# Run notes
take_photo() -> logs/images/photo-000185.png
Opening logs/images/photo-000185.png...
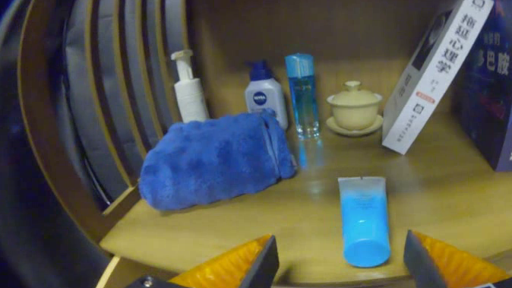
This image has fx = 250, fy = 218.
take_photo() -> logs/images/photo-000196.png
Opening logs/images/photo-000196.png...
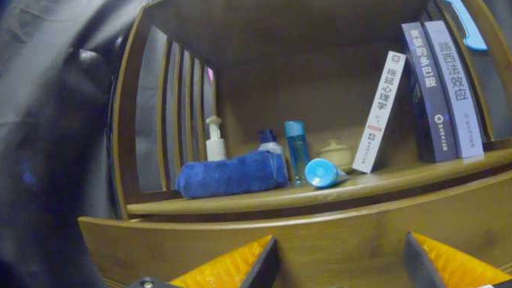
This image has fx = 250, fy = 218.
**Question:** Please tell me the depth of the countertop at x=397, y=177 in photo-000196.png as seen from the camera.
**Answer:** 22.8 cm

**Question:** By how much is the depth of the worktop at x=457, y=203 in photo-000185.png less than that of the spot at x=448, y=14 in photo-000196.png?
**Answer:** 12.0 cm

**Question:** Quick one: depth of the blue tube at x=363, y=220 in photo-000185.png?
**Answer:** 15.6 cm

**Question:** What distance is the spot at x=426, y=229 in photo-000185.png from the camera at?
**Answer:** 16.4 cm

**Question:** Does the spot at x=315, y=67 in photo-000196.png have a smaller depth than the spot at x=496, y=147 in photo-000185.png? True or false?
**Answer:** false

